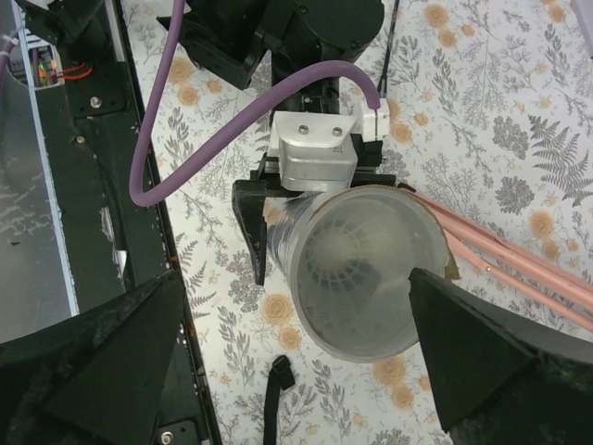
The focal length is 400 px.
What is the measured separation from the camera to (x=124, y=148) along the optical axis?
1.764 feet

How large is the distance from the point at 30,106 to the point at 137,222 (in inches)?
8.39

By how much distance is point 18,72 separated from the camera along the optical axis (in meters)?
0.54

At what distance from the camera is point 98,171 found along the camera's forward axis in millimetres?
527

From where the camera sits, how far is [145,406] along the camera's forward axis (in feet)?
0.36

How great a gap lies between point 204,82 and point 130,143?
0.438ft

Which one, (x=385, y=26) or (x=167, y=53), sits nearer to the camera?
(x=167, y=53)

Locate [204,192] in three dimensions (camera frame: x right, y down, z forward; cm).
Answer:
(-12.5, -4.1, 54.4)

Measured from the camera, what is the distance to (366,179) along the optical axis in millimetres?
289

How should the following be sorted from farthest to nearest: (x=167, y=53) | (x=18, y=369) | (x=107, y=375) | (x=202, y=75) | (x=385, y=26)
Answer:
(x=385, y=26)
(x=202, y=75)
(x=167, y=53)
(x=107, y=375)
(x=18, y=369)

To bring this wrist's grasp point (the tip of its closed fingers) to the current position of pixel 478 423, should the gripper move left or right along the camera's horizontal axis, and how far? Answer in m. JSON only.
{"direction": "right", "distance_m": 0.042}

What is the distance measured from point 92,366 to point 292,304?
46.1 cm

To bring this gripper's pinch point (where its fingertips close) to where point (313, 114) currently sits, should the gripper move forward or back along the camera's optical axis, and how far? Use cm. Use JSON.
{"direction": "forward", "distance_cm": 9.2}

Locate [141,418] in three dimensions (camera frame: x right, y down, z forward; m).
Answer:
(-0.043, 0.054, 0.109)

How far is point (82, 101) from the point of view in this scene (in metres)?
0.53

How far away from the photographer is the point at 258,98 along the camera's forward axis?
0.17 metres

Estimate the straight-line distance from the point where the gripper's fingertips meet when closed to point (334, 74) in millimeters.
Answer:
99

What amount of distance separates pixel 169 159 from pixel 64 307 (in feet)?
0.75

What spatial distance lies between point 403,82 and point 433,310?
0.55m

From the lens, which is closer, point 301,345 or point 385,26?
point 301,345

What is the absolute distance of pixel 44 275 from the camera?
502 mm

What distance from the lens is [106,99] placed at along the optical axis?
21.16 inches

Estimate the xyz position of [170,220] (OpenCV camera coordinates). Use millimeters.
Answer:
(-167, -3, 533)

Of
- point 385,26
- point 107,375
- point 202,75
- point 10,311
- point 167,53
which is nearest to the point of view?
point 107,375

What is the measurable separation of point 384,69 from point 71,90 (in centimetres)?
43.9

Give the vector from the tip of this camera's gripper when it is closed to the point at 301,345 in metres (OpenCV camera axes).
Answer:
(0.007, 0.143, 0.381)
